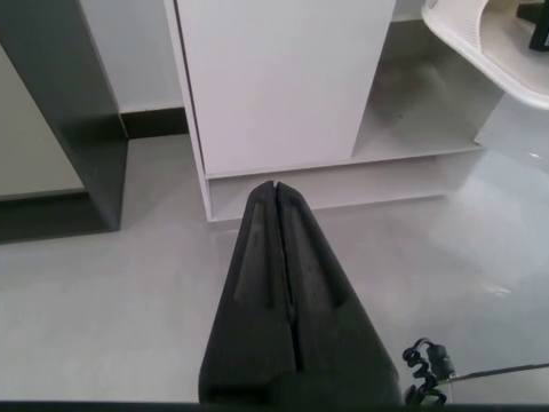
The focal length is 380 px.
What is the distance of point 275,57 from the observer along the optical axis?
0.477 meters

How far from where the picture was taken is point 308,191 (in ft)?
2.510

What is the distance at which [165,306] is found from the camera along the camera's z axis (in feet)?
2.112

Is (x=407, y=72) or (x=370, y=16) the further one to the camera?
(x=407, y=72)

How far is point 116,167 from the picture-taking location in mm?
752

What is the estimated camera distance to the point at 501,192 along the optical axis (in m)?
0.825

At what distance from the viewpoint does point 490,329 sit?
661mm

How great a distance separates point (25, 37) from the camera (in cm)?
43.5

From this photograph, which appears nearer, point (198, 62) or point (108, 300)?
point (198, 62)

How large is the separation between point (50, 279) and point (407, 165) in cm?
74.5

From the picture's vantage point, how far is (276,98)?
530 millimetres

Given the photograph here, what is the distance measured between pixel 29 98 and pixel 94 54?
289 millimetres

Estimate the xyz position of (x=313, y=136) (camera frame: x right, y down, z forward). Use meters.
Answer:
(0.061, -0.110, 0.603)

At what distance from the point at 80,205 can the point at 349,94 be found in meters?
0.539

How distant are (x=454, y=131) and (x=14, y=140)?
0.729 meters

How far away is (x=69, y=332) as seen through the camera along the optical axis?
1.990ft

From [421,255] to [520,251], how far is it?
19.4 centimetres

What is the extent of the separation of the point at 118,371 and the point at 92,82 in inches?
19.99

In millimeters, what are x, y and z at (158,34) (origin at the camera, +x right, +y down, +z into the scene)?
(-227, -333, 714)

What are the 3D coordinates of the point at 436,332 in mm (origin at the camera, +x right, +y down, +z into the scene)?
(273, 215, 651)

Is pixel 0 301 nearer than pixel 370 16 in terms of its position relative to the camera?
No
